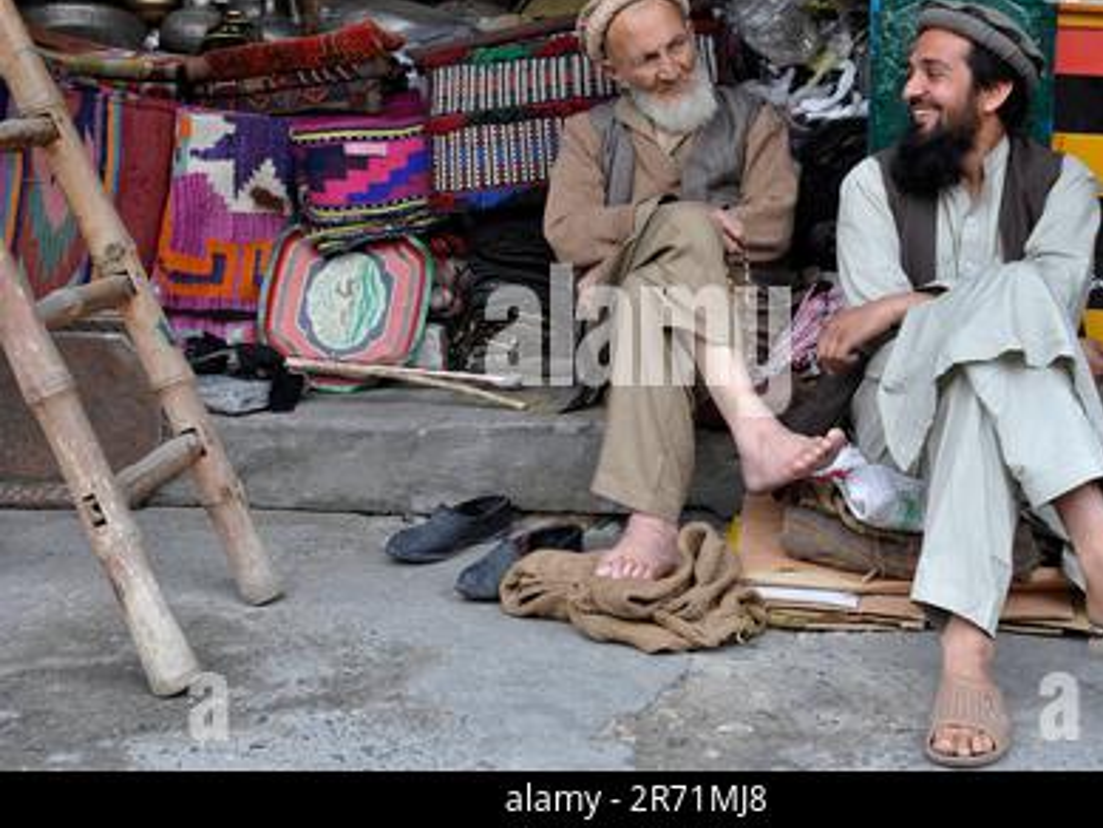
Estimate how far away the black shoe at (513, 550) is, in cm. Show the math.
Edge pixels: (459, 595), (578, 524)
True size parallel to the image plane ≈ 30.7 cm
Size in the image = √((578 − 459)² + (595 − 524)²) = 139 px
Focal length ≈ 1930 px
Depth = focal length × true size ÷ size in the image = 1930 × 30.7 ÷ 139 = 426.3 cm
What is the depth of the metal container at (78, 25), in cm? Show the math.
Edge pixels: (28, 6), (146, 36)
True size parallel to the image plane ≈ 37.6 cm
Size in the image = √((146 − 28)² + (36 − 6)²) = 122 px
Depth = focal length × true size ÷ size in the image = 1930 × 37.6 ÷ 122 = 594.8 cm
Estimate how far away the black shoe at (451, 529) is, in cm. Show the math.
Edge pixels: (388, 557), (512, 501)
True size parallel to the image plane ≈ 32.0 cm
Size in the image = √((512 − 388)² + (557 − 501)²) = 136 px
Depth = focal length × true size ÷ size in the image = 1930 × 32.0 ÷ 136 = 454.1 cm
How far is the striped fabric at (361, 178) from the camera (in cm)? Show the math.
Edge pixels: (293, 172), (432, 172)
True size parallel to the image plane ≈ 38.0 cm
Size in the image = 432 − 293 = 139 px
Depth = focal length × true size ÷ size in the image = 1930 × 38.0 ÷ 139 = 527.6 cm
